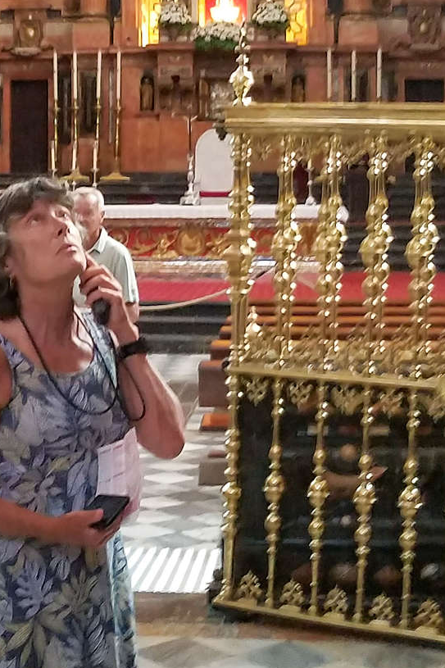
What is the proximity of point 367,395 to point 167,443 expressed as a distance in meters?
2.29

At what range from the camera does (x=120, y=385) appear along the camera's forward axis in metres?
2.23

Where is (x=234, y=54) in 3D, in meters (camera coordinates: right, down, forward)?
(0.17, -3.95, 17.88)

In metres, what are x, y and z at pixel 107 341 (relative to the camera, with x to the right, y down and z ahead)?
(-0.21, 0.01, 2.25)

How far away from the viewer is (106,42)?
61.9 feet

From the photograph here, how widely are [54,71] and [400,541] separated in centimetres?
1473

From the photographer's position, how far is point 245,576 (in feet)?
15.1

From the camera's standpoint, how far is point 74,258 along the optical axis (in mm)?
2079

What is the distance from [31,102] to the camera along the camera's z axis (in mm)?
19335

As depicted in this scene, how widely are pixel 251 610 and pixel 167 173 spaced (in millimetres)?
14112

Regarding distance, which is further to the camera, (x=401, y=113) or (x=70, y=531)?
(x=401, y=113)

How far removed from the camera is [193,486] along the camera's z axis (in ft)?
22.9

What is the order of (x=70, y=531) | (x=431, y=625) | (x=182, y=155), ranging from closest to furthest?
(x=70, y=531), (x=431, y=625), (x=182, y=155)

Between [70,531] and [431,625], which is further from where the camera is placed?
[431,625]

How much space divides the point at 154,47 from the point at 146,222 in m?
4.87

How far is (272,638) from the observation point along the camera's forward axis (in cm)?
438

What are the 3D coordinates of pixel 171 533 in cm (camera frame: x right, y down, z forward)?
(-24, 95, 588)

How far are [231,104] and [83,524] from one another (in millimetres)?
2776

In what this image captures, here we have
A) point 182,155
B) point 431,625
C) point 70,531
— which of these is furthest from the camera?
point 182,155

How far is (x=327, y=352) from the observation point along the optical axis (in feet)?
14.8

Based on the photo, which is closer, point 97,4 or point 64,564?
point 64,564

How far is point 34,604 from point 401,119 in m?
2.82

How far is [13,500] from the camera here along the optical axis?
2094mm
